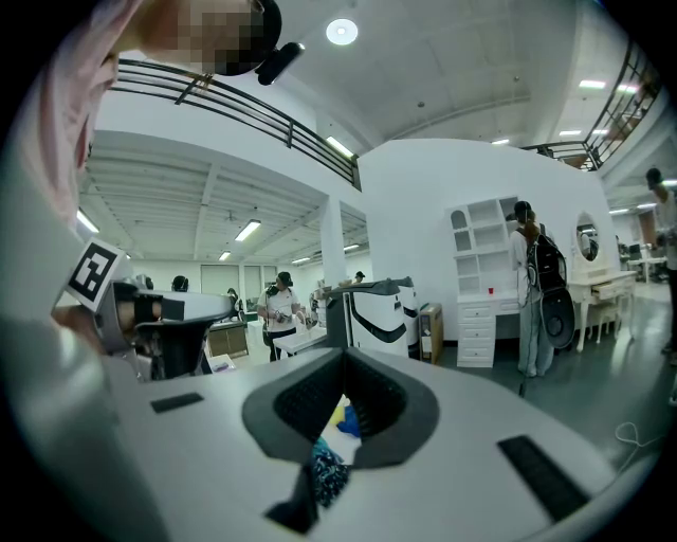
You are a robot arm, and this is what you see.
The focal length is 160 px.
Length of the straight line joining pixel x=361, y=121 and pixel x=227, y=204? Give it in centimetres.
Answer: I'd say 429.9 cm.
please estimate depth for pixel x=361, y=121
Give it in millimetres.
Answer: Estimated at 3652 mm.
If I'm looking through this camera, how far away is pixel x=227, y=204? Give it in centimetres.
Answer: About 220.8 cm from the camera.
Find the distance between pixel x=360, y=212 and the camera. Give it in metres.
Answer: Its depth is about 2.756 m.
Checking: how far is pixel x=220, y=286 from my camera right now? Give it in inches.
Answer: 190.5 in.
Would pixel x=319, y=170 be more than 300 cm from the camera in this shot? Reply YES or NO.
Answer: NO.
